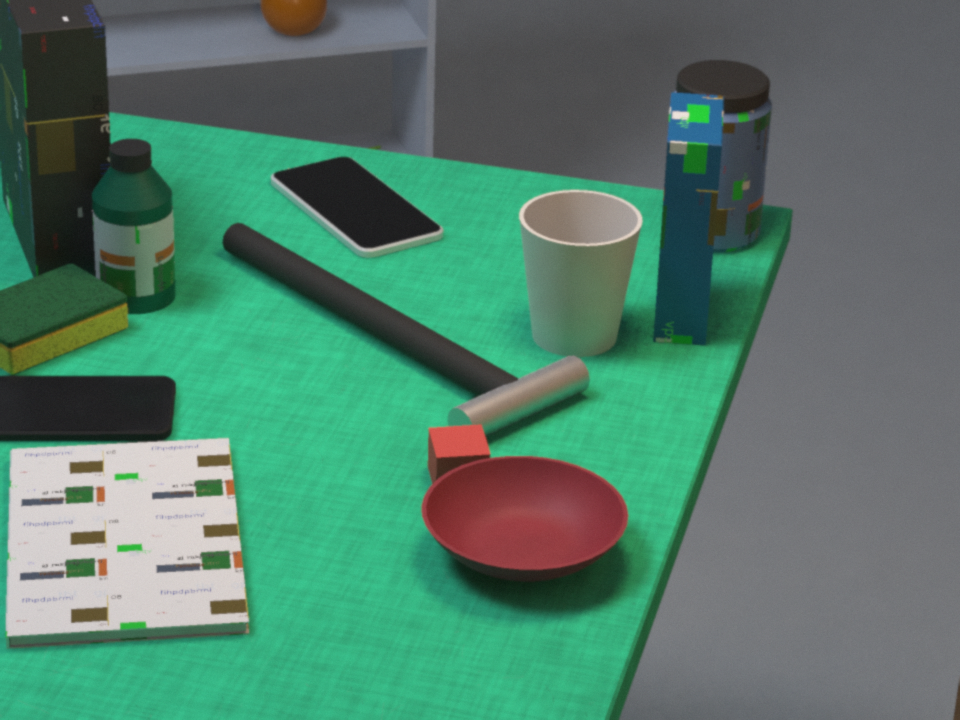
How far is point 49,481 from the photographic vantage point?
167.8cm

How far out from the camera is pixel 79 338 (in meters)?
1.842

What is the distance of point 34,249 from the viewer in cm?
190.8

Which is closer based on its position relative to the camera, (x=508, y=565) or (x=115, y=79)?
(x=508, y=565)

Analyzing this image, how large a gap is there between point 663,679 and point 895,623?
0.942ft

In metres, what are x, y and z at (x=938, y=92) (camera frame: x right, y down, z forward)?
(0.732, -0.427, 4.124)

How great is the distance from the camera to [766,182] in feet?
12.536

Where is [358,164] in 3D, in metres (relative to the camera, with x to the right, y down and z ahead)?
(-0.099, -0.159, 2.104)

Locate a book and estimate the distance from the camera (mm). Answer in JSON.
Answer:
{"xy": [123, 544], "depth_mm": 1618}

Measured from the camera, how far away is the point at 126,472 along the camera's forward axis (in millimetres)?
1690

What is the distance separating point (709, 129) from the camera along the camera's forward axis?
71.55 inches

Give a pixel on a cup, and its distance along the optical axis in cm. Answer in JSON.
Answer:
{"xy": [578, 268], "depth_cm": 180.9}

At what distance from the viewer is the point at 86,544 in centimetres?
161.6

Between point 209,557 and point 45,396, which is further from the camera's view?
point 45,396

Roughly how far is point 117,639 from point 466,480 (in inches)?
10.14

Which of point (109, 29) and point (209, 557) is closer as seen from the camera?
point (209, 557)

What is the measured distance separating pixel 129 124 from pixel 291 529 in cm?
63.1

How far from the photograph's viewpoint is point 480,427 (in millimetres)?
1711

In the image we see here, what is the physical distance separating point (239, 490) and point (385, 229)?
374 millimetres
